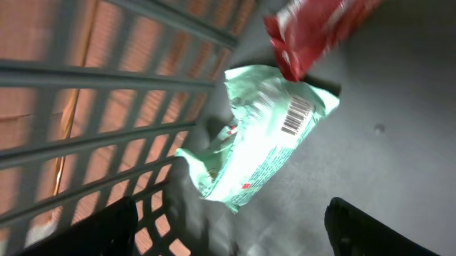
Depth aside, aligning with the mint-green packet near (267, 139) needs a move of 24 mm right and 2 mm up.
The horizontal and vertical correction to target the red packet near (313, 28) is 53 mm right and 65 mm up.
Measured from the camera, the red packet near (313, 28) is 144 mm away.
